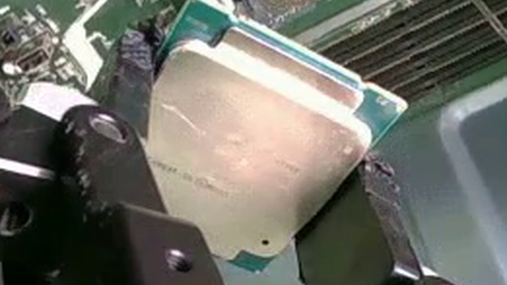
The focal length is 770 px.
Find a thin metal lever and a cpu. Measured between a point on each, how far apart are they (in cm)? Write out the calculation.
Thin metal lever: at (488, 10), depth ≈ 28.9 cm
Cpu: at (255, 130), depth ≈ 14.3 cm
Difference in the image plane ≈ 11.4 cm
Depth difference = 28.9 - 14.3 = 14.6 cm
Total distance = sqrt(difference in the image plane^2 + depth difference^2) = sqrt(11.4^2 + 14.6^2) = 18.5 cm
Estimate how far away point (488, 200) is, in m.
0.27
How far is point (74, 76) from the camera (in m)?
0.31
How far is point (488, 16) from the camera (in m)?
0.29
